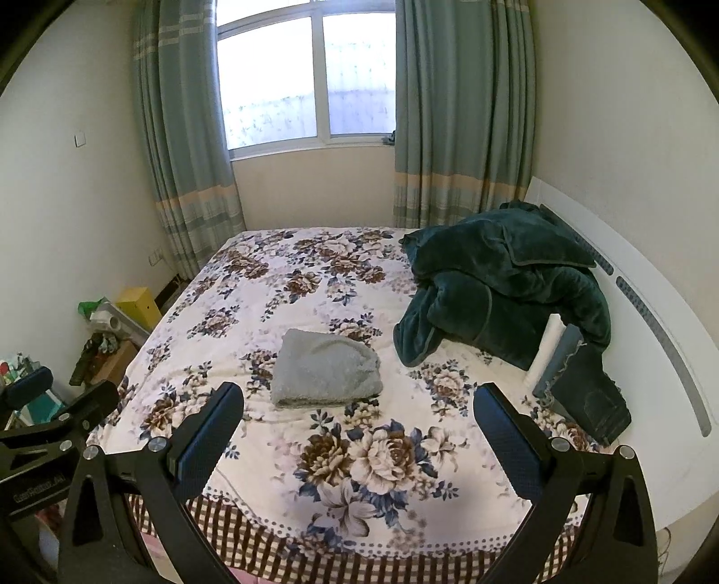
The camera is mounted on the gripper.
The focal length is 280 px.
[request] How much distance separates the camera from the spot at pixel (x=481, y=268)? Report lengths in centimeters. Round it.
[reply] 89
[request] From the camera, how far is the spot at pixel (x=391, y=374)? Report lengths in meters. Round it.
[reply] 0.89
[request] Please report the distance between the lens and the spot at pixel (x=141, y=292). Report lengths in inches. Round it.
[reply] 55
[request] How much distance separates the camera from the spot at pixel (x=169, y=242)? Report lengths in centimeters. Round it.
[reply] 193
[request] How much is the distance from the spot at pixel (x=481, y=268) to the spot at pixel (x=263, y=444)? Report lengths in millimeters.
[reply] 879
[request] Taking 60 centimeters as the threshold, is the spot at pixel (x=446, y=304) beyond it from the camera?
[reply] Yep
